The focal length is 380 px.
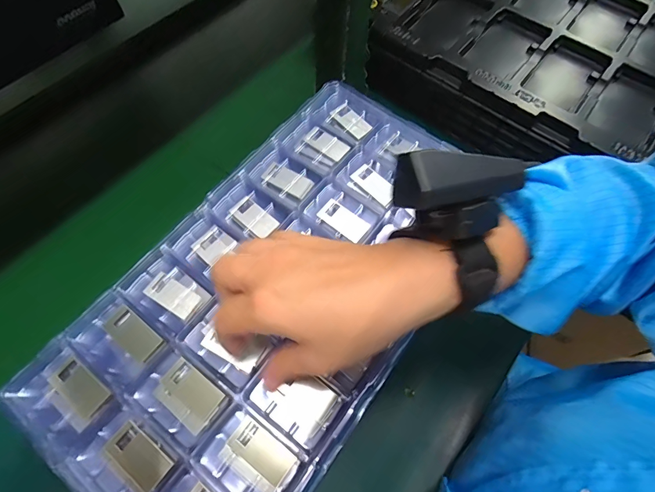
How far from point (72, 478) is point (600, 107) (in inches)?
24.06

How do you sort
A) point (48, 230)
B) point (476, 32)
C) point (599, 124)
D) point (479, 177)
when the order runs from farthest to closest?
point (48, 230) → point (476, 32) → point (599, 124) → point (479, 177)

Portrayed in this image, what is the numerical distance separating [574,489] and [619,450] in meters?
0.028

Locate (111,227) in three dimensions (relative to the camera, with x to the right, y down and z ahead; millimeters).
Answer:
(-375, -33, 661)

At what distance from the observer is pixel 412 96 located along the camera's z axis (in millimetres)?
516

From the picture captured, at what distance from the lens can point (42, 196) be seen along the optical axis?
2.007ft

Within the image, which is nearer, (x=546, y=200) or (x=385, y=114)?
(x=546, y=200)

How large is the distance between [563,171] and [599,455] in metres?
0.149

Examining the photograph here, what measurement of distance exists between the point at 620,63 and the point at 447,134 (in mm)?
224

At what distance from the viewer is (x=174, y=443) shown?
0.824ft

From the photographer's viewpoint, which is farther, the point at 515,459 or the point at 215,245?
the point at 215,245

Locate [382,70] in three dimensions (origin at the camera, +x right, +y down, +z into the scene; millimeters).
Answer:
(75, -238, 516)

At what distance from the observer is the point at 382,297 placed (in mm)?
195

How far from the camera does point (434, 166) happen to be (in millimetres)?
187

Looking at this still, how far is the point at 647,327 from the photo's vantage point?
0.230 m

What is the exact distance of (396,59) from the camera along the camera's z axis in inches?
19.20

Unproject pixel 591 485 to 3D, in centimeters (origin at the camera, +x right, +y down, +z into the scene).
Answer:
(12.3, 11.1, 17.6)

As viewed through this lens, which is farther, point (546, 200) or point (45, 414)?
point (45, 414)

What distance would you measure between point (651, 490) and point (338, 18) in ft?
1.352

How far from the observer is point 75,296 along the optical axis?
0.622 m

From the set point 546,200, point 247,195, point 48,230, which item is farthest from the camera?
point 48,230

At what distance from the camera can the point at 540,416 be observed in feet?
0.799

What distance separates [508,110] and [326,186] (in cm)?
25.6
